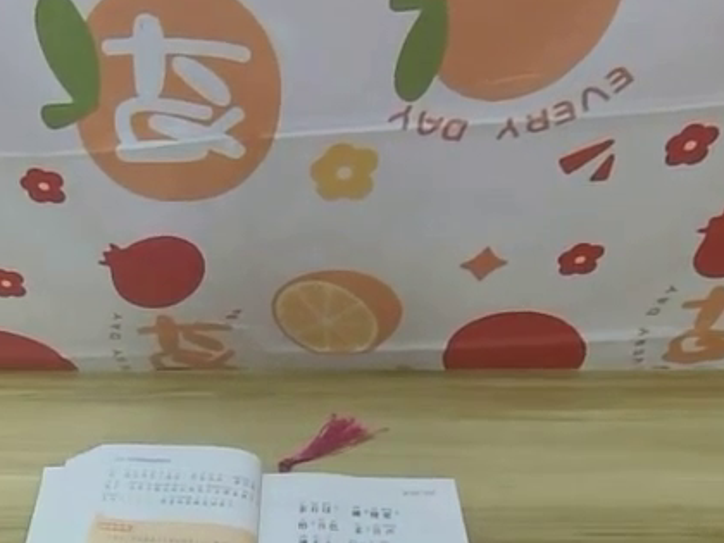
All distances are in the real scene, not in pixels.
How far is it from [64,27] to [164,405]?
32.7 cm

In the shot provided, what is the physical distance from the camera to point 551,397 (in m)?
0.687

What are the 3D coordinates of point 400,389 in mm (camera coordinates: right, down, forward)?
(31, 108, 684)

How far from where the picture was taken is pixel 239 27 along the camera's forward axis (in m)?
0.477

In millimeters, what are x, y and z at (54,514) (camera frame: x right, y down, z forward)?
(-201, 178, 499)

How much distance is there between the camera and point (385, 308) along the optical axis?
25.26 inches

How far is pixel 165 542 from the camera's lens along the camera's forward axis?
1.574 ft

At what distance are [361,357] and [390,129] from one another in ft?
0.764

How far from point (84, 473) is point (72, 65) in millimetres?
296

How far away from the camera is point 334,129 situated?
0.532m

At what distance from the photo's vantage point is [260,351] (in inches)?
26.10

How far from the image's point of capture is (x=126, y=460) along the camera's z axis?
1.769 feet

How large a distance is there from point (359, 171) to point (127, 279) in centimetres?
18.8

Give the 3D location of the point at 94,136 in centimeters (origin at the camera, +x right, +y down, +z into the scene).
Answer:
(-16.5, -9.5, 49.9)

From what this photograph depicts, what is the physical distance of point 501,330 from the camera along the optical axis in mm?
682

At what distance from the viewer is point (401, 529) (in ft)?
1.783

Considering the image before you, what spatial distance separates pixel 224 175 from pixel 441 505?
28.6cm

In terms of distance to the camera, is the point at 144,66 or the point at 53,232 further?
the point at 53,232

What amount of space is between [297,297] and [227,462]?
0.152 metres
